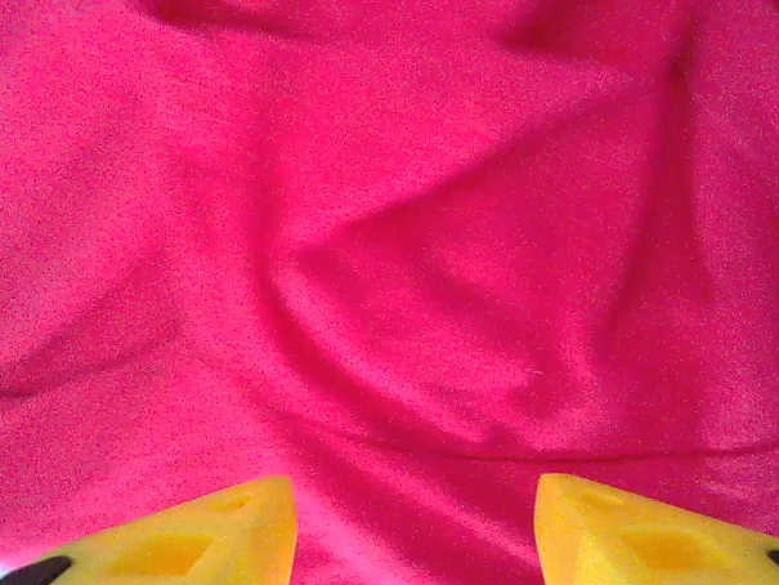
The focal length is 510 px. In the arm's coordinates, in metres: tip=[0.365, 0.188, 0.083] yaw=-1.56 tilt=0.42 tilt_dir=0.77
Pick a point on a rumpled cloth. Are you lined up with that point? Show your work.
Rumpled cloth: at (425, 258)
Going straight down, the gripper lands at: (474, 395)
Error right in the picture: about -0.014 m
Error up in the picture: about 0.041 m
Picture right, in the arm's axes = (cos(yaw), sin(yaw)) = (cos(-1.56), sin(-1.56)) = (0.011, -1.000)
Picture up, in the arm's axes = (-sin(yaw), cos(yaw)) = (1.000, 0.011)
Move = error right * picture right + error up * picture up = -0.014 * (0.011, -1.000) + 0.041 * (1.000, 0.011) = (0.041, 0.014) m
Goal = tip + move = (0.365, 0.188) + (0.041, 0.014) = (0.406, 0.202) m
Length of the move = sqrt(0.041^2 + 0.014^2) = 0.043 m
Lined up (within 0.02 m)? 0.043 >= 0.02, so no
